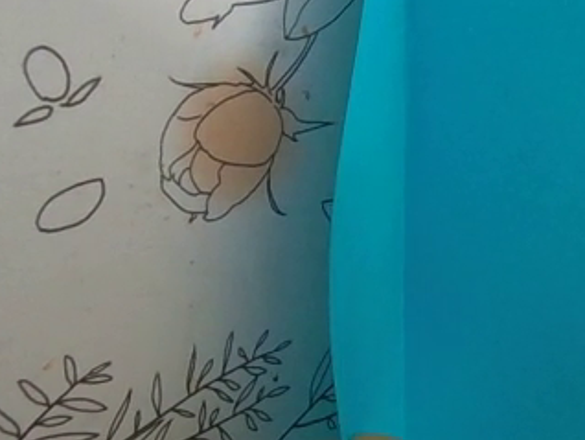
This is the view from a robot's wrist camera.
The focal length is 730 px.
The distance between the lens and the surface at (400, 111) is 10.1 centimeters.
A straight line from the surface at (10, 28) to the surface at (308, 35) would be 3.9 centimeters long.
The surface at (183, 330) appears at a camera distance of 9.1 centimeters.
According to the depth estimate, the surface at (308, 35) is 9.7 centimeters from the camera.
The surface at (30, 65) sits 7.4 centimeters from the camera.
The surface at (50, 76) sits 7.5 centimeters from the camera.
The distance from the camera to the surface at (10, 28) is 7.2 centimeters.
